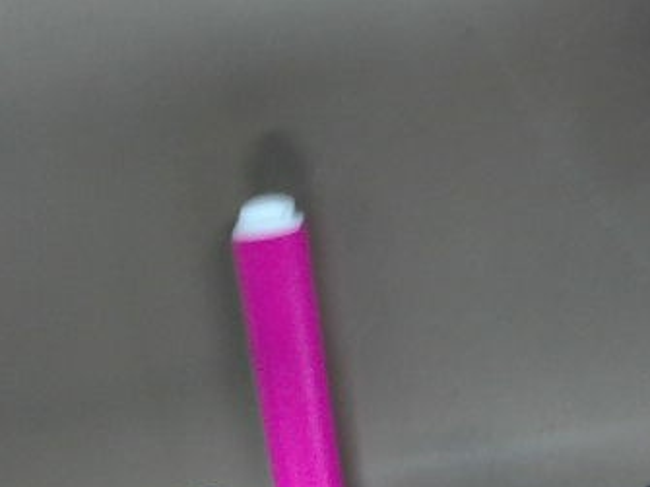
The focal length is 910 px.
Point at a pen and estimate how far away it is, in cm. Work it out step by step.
Position in the image: (295, 416)
Edge pixels: (264, 437), (335, 427)
Size in the image = √((335 - 264)² + (437 - 427)²) = 72 px
Real size ≈ 1.8 cm
Depth = focal length · real size / size in the image = 910 · 1.8 / 72 = 22.8 cm
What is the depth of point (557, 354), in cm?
21.1
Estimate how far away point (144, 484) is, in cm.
23.9
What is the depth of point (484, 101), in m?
0.198
